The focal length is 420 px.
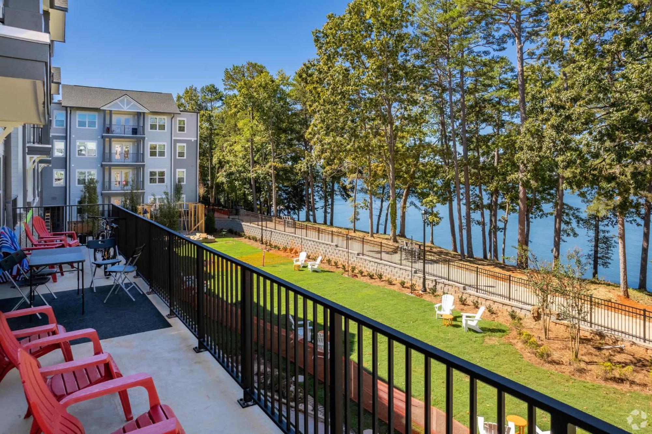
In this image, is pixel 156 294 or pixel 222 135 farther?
pixel 222 135

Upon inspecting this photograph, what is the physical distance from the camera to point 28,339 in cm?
341

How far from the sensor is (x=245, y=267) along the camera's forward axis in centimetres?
302

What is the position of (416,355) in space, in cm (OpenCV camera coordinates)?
(290, 445, 1330)

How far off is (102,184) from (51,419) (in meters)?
33.5

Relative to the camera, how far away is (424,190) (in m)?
33.3

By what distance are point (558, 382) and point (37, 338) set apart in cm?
1243

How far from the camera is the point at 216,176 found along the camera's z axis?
4391 centimetres

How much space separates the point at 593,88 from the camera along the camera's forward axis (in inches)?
632

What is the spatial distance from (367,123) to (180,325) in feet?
70.5

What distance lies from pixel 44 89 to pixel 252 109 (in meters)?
32.4

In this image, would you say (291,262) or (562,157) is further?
(291,262)

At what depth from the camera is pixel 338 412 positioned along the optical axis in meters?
2.09

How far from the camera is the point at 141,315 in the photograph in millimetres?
4984

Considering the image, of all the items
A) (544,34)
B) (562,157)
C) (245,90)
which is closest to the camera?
(562,157)

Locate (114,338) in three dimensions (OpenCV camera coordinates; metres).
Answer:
(-2.17, 1.25, 4.26)

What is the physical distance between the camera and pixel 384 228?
140ft

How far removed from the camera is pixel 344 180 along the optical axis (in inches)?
1543

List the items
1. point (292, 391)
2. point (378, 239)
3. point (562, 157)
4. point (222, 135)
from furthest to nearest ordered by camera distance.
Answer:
point (222, 135)
point (378, 239)
point (562, 157)
point (292, 391)

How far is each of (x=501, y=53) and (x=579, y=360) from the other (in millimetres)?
21428

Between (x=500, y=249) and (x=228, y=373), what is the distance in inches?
2152

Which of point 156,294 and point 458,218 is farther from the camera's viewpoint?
point 458,218

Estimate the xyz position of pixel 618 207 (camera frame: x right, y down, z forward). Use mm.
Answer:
(12259, -416, 17375)
